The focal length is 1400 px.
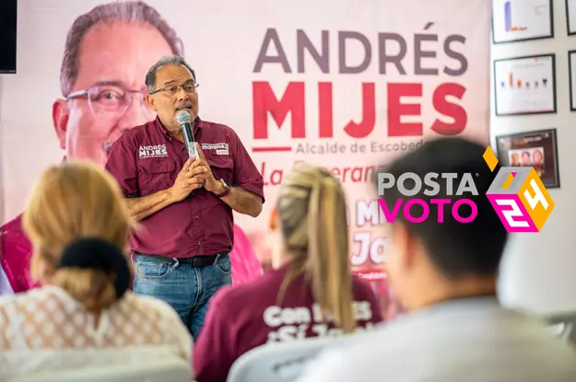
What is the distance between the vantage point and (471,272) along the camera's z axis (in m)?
2.30

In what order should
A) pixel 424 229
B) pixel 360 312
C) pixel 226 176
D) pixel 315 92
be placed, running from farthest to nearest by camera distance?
pixel 315 92 > pixel 226 176 > pixel 360 312 > pixel 424 229

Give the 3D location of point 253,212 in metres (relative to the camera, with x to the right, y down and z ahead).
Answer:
(-0.16, 0.10, 6.53)

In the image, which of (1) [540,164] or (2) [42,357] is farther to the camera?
(1) [540,164]

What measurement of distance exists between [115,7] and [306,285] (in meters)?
3.18

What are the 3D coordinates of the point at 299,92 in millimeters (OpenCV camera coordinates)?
(65, -534, 7569)

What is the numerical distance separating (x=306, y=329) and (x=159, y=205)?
7.36 feet

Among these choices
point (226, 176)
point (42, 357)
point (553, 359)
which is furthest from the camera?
point (226, 176)

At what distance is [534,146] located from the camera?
8.81 meters

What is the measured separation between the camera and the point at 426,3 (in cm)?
808

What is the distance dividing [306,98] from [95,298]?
462 centimetres

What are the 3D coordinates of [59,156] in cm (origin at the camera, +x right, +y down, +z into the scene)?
(-109, -17, 666)

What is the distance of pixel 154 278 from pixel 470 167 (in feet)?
12.1

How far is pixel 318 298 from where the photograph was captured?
13.0ft

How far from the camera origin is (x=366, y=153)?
25.7ft

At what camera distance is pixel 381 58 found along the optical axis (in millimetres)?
7879

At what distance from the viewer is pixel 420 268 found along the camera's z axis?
2.36 metres

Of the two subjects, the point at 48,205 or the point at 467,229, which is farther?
the point at 48,205

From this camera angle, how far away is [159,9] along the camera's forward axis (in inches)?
273

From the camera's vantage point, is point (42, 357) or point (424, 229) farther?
point (42, 357)

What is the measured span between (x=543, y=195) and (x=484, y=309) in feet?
22.4

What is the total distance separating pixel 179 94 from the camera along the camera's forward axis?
627 centimetres

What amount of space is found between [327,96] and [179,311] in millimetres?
2122
